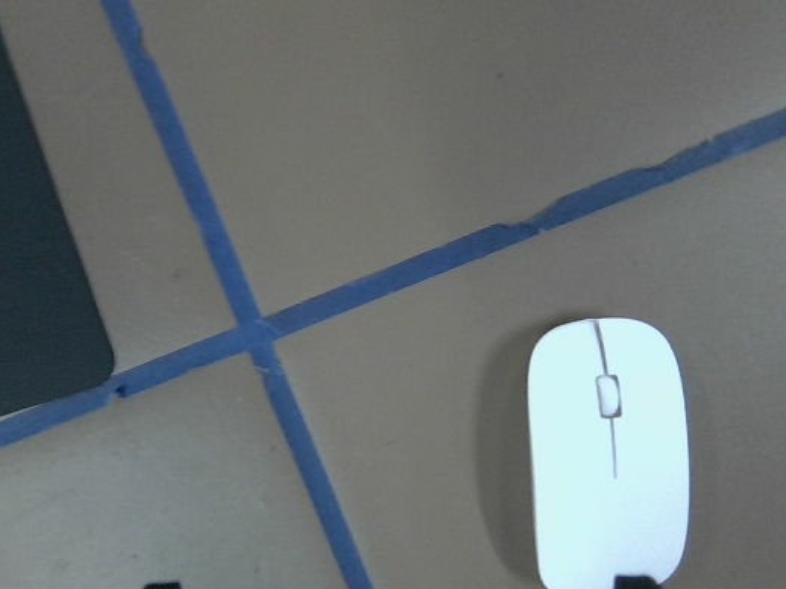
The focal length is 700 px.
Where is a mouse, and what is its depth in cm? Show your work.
Location: (607, 456)
Endpoints: (531, 463), (687, 454)
Span in pixels = sqrt((687 - 531)^2 + (463 - 454)^2) = 156 px
Actual span ≈ 5.7 cm
Distance from the camera = focal length * actual span / span in pixels = 700 * 5.7 / 156 = 25.6 cm
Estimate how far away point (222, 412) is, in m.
0.277
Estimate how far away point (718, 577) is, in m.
0.289
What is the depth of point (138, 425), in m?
0.278
